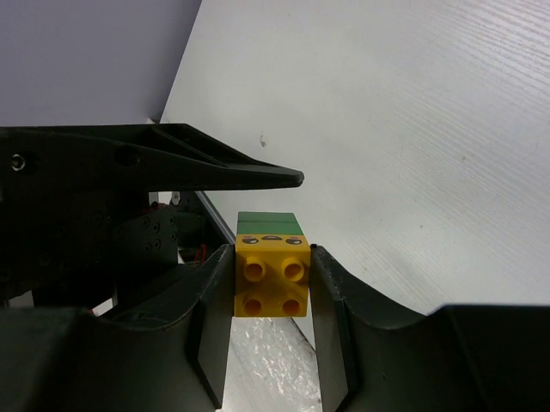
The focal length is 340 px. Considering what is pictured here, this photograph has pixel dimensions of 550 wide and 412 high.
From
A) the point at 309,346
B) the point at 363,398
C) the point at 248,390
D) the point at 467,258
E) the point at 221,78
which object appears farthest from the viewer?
the point at 221,78

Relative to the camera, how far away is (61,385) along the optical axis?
3.5cm

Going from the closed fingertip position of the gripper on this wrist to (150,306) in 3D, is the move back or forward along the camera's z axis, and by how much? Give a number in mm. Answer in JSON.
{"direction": "back", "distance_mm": 68}

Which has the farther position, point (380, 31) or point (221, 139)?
point (221, 139)

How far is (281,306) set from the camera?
13.4 cm

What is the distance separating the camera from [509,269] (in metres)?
0.258

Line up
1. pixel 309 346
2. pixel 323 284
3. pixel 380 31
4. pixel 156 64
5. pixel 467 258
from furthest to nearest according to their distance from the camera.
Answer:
pixel 156 64, pixel 309 346, pixel 380 31, pixel 467 258, pixel 323 284

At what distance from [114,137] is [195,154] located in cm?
3.6

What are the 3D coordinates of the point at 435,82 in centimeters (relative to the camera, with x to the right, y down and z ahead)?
(14.5, -10.8, 29.8)

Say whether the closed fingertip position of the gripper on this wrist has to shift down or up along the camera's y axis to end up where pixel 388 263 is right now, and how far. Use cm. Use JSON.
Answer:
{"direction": "down", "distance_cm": 3.7}

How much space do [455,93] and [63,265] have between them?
1.011 ft

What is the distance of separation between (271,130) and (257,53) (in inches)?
4.51

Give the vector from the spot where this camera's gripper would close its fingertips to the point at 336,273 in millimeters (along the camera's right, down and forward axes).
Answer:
(20, 1, -43)

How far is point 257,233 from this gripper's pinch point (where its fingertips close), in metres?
0.011

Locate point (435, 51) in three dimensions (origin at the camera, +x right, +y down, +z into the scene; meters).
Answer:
(0.145, -0.136, 0.298)

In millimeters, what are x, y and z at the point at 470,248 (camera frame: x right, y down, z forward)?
(164, 36, 277)

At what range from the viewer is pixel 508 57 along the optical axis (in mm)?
259

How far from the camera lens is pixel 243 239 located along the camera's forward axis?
0.477 feet

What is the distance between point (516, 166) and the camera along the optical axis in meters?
0.255

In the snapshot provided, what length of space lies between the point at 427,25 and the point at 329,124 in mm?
130

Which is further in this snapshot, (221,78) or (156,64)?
(156,64)

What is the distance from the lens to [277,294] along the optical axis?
13.4cm

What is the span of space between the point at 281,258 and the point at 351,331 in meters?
0.069

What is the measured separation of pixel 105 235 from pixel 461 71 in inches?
11.70

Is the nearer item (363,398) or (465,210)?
(363,398)

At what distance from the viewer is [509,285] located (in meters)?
0.257

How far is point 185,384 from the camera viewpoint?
0.068 m
